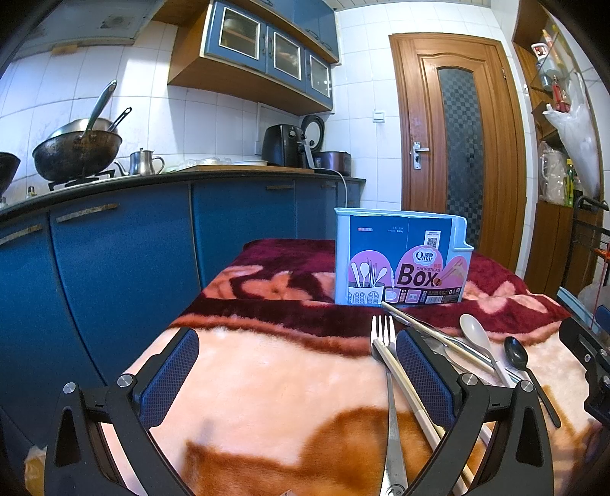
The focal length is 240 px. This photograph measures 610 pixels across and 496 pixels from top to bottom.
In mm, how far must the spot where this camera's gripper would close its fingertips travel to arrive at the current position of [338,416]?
74

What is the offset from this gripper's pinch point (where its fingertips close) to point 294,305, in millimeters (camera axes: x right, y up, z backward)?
(-7, -18, -149)

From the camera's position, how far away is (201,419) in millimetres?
124

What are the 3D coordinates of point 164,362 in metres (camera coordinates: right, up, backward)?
(-0.053, -0.040, -0.076)

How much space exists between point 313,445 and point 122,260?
533 mm

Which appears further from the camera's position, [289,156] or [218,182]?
[289,156]

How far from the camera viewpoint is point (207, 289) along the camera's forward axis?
0.35 m

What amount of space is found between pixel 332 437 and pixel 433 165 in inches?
59.81

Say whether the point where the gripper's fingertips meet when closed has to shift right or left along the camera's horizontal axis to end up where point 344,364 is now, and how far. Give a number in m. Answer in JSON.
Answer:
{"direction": "right", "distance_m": 0.037}

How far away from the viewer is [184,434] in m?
0.11

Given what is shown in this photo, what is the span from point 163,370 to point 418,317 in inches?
10.04

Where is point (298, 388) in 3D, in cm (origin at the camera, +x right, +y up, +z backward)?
(-0.1, -9.5, -15.8)

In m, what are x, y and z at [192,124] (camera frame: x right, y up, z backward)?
(-0.542, 0.686, -0.954)

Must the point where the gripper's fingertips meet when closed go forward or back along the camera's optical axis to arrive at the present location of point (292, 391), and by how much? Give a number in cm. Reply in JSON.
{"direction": "forward", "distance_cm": 2.4}

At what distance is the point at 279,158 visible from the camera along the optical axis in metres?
1.14

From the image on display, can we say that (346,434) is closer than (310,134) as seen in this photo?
Yes

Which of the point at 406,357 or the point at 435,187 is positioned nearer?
the point at 406,357

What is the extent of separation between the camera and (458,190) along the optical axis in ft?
3.81

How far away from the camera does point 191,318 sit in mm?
247

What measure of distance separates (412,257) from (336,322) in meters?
0.11

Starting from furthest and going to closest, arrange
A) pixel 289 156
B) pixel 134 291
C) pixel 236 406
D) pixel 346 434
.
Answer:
pixel 289 156 → pixel 134 291 → pixel 236 406 → pixel 346 434

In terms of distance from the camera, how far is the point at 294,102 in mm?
1281

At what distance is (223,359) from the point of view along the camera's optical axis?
0.19 meters

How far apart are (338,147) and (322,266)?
1415mm

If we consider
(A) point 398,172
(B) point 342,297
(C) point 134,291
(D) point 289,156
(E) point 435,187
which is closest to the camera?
(B) point 342,297

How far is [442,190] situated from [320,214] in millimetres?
817

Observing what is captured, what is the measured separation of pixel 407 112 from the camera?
1.17 m
